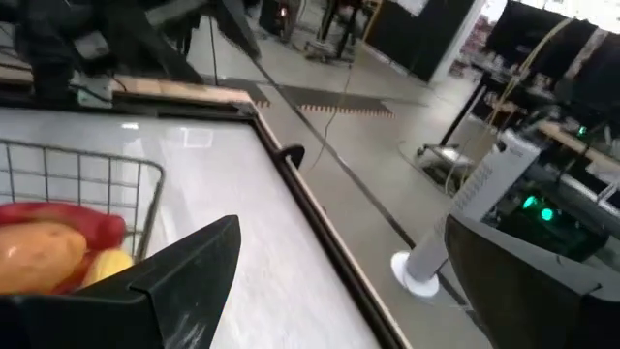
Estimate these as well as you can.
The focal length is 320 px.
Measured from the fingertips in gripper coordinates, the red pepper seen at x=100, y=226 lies 9.2 in left, 4.2 in down and 7.5 in forward.
